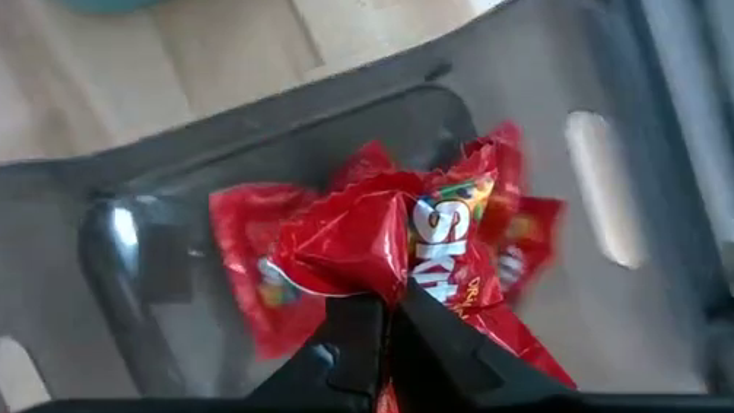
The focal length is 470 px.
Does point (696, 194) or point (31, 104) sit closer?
point (31, 104)

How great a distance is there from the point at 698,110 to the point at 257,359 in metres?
0.251

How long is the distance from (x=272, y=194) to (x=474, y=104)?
4.03 inches

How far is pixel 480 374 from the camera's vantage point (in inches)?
2.50

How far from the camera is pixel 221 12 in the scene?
0.192 meters

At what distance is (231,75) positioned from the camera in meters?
0.193

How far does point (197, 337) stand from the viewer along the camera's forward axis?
189 mm

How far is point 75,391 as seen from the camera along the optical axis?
0.178 meters

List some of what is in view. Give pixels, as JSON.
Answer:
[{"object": "shiny red candy packet", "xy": [415, 232]}]

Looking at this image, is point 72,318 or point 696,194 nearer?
point 72,318

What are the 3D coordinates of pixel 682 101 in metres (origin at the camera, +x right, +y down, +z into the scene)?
(0.156, -0.052, 0.243)

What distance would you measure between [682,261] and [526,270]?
4.71 inches

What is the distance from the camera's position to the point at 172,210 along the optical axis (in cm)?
18.7

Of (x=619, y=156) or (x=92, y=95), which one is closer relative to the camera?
(x=92, y=95)

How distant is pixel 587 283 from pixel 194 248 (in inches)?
7.35

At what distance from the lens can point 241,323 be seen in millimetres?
194

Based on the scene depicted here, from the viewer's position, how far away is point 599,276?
0.239m

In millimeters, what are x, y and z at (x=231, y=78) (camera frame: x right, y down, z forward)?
(-56, -52, 193)
